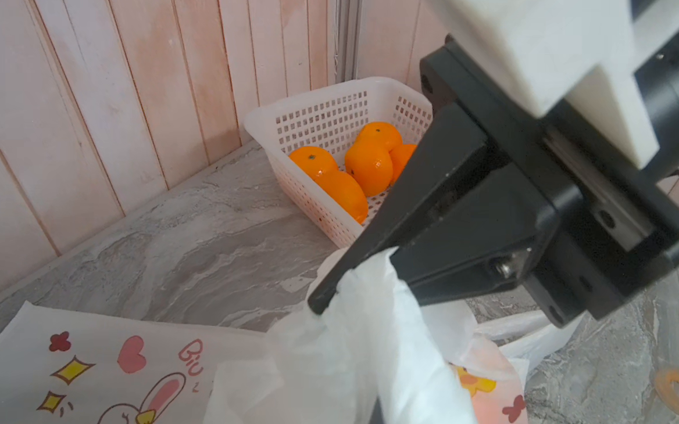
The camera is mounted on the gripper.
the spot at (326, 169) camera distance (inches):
20.3
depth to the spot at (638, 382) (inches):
15.2
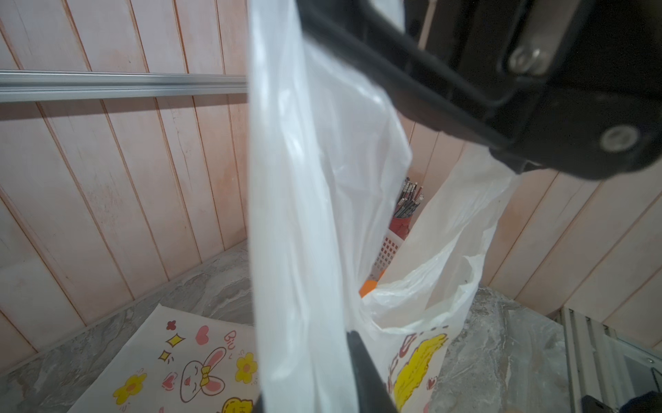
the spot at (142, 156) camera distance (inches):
16.5
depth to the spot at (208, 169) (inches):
20.5
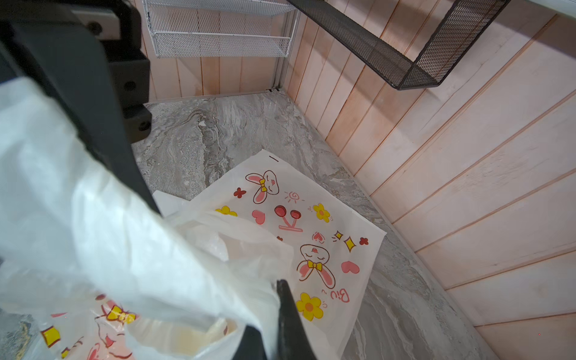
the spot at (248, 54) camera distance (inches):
20.2
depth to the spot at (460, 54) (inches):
12.0
